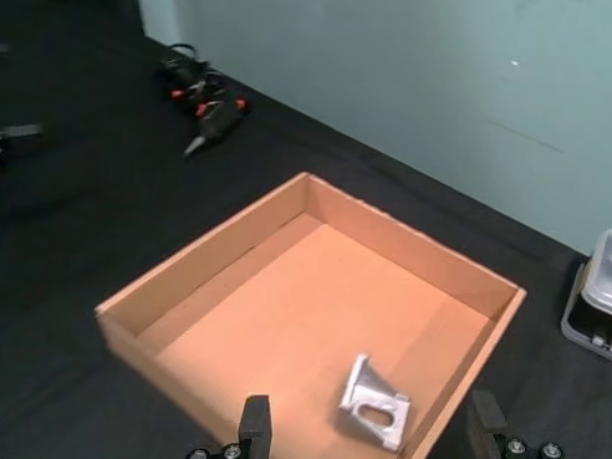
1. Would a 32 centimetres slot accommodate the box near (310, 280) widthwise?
Yes.
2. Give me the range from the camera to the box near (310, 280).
About 378 millimetres.
